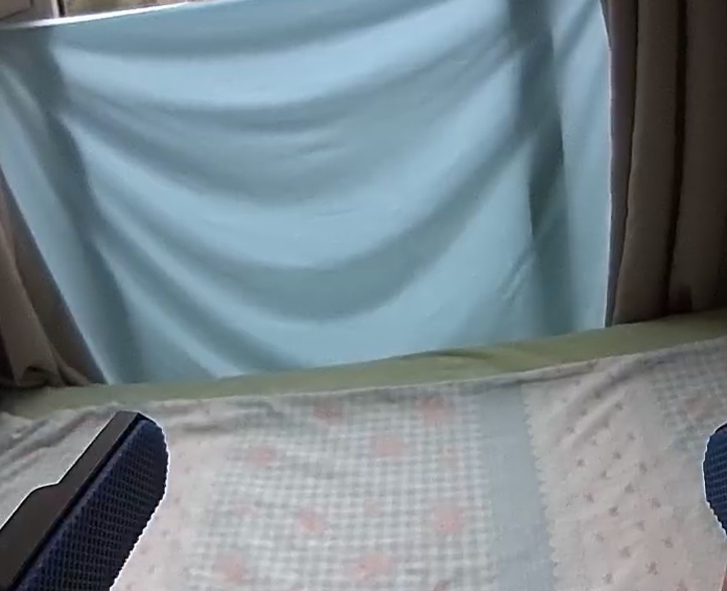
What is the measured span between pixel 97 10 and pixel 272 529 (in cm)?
98.4

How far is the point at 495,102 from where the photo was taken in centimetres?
107.3

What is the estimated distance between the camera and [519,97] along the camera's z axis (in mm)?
1064

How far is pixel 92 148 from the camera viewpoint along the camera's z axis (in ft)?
3.872

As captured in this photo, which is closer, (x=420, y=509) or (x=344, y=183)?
(x=420, y=509)

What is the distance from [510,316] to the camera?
1.267 metres

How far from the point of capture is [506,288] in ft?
4.048

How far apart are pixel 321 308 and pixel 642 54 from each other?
2.506 feet

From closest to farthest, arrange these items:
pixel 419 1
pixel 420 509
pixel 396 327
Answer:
pixel 420 509, pixel 419 1, pixel 396 327

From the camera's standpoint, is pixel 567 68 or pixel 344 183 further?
pixel 344 183

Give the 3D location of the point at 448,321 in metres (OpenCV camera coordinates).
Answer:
(0.167, 0.051, 1.266)

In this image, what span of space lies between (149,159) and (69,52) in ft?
0.893

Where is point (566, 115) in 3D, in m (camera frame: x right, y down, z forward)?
(0.358, -0.319, 1.071)

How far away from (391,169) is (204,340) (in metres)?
0.544

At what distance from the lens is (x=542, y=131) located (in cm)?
108.6

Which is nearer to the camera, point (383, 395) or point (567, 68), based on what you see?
point (383, 395)

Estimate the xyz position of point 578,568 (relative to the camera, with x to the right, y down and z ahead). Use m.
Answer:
(0.220, 0.297, 0.619)

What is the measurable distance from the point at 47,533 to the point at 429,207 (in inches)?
44.00

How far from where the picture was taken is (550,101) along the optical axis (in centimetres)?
106.2

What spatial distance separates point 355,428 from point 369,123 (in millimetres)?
534

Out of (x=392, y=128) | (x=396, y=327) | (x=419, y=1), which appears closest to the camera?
(x=419, y=1)

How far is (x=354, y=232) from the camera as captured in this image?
1205 mm

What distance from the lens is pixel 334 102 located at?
43.45 inches
